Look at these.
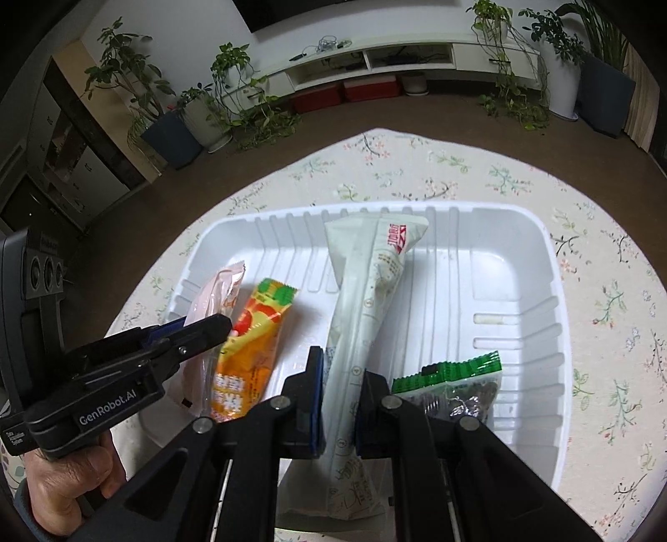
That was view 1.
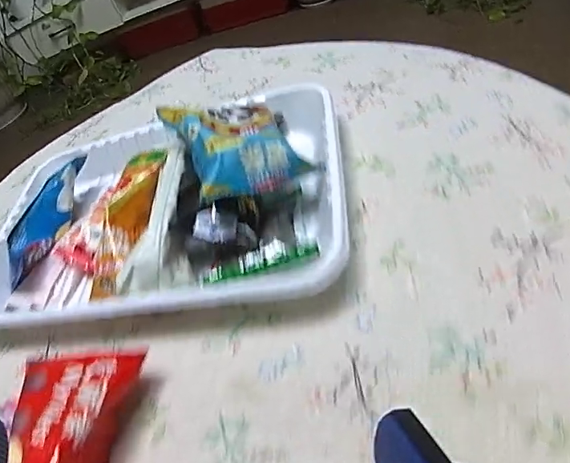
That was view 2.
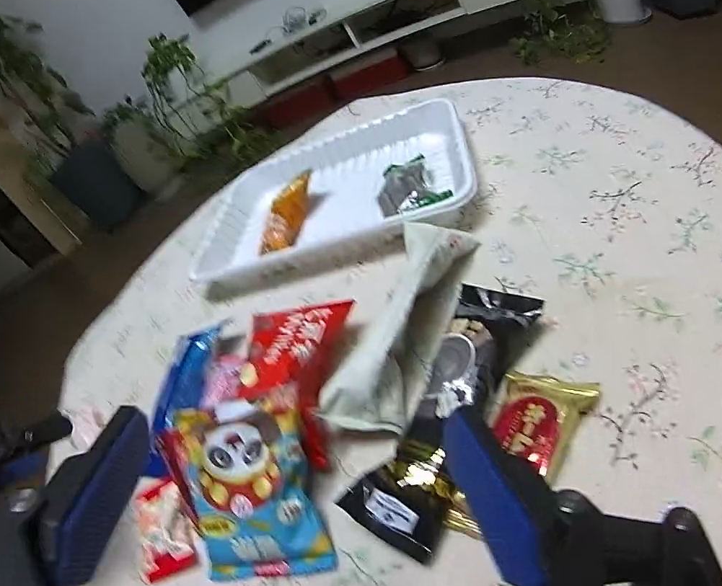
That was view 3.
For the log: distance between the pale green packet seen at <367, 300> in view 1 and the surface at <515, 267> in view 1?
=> Roughly 113 millimeters.
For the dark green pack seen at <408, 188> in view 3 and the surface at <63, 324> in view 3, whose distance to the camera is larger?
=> The surface at <63, 324> in view 3.
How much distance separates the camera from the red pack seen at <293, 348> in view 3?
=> Roughly 260 millimeters.
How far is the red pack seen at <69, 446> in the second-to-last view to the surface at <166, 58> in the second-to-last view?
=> Roughly 1995 millimeters.
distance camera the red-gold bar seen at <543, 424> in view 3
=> Roughly 188 millimeters.
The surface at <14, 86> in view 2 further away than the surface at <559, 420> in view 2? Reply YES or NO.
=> YES.
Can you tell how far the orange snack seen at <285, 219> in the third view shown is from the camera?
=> Roughly 416 millimeters.
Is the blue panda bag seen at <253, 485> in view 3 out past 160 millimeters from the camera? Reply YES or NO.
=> YES.
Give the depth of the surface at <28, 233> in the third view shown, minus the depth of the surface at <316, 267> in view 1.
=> 2385 millimeters.
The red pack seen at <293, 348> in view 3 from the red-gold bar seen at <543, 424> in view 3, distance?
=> Roughly 148 millimeters.
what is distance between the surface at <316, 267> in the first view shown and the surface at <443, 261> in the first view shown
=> Roughly 92 millimeters.
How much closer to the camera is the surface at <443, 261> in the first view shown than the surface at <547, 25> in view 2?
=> 1157 millimeters.
